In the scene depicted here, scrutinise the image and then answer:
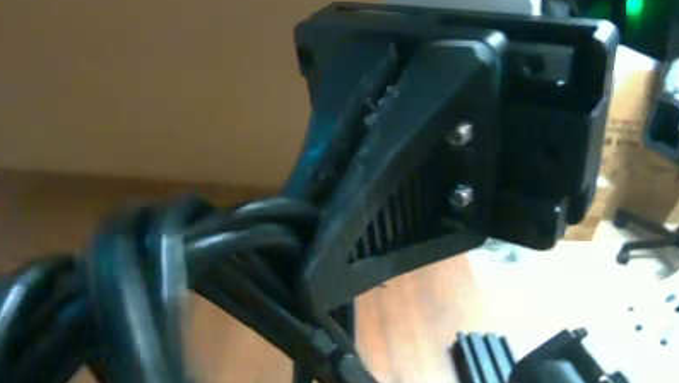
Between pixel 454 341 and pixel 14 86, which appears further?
pixel 14 86

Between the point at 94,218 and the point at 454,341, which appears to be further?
the point at 94,218

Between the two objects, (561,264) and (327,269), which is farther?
(561,264)

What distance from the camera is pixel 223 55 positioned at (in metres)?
0.82

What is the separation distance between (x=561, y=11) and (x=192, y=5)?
2.203 feet

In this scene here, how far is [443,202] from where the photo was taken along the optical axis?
165 millimetres

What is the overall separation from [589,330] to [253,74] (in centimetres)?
60.4

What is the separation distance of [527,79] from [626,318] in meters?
0.30

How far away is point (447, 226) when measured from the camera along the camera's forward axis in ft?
0.56

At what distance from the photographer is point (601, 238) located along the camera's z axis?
2.50 metres

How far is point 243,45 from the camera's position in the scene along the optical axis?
81.8 cm

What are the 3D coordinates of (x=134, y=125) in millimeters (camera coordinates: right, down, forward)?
(-315, -100, 870)

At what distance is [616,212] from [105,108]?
2.40 metres

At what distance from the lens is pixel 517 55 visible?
0.525 ft

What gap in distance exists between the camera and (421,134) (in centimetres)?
14.4

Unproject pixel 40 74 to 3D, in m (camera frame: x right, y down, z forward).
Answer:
(-0.438, -0.171, 0.835)

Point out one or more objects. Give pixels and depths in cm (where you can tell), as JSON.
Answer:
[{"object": "cardboard box", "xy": [69, 24], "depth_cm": 80.4}, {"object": "cables", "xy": [36, 332]}]

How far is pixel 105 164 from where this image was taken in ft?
2.95
